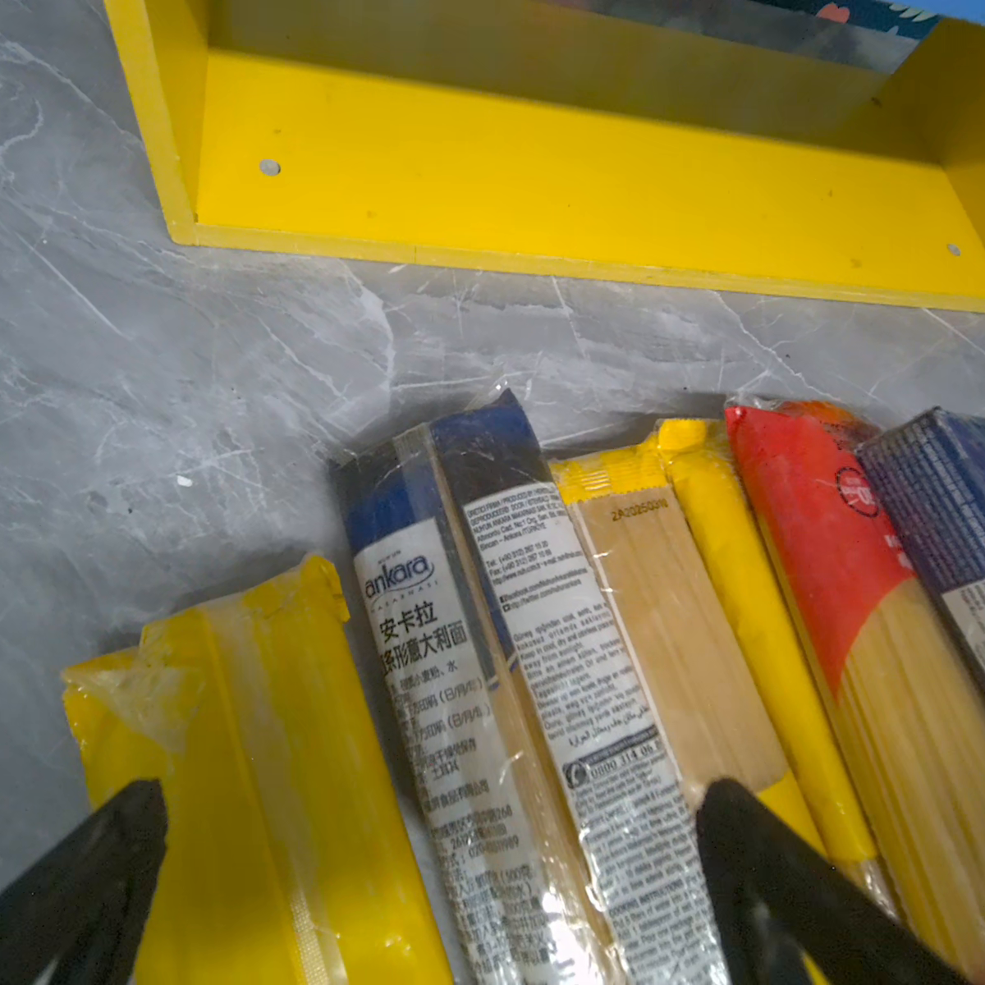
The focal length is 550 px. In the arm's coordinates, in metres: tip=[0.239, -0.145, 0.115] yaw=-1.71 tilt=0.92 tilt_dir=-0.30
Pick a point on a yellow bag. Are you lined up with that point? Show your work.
Yellow bag: pixel (268, 725)
Spot straight below the gripper: (375, 796)
Gap right in the image ~ -0.034 m
Gap up in the image ~ 0.018 m
Image right, in the arm's axes = (cos(yaw), sin(yaw)) = (cos(-1.71), sin(-1.71)) = (-0.139, -0.990)
Image up, in the arm's axes = (-sin(yaw), cos(yaw)) = (0.990, -0.139)
Move = gap right * image right + gap up * image up = -0.034 * (-0.139, -0.990) + 0.018 * (0.990, -0.139) = (0.023, 0.031) m
Target = tip + move = (0.239, -0.145) + (0.023, 0.031) = (0.262, -0.114) m
Distance to move = sqrt(0.023**2 + 0.031**2) = 0.039 m
Lined up (within 0.02 m)? 0.039 >= 0.02, so no
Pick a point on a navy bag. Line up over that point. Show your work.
Navy bag: pixel (430, 630)
Spot straight below the gripper: (375, 796)
Gap right in the image ~ 0.015 m
Gap up in the image ~ 0.046 m
Image right, in the arm's axes = (cos(yaw), sin(yaw)) = (cos(-1.71), sin(-1.71)) = (-0.139, -0.990)
Image up, in the arm's axes = (-sin(yaw), cos(yaw)) = (0.990, -0.139)
Move = gap right * image right + gap up * image up = 0.015 * (-0.139, -0.990) + 0.046 * (0.990, -0.139) = (0.043, -0.021) m
Target = tip + move = (0.239, -0.145) + (0.043, -0.021) = (0.282, -0.166) m
Distance to move = sqrt(0.043**2 + (-0.021)**2) = 0.048 m
Lined up to begin with (within 0.02 m)? 0.048 >= 0.02, so no
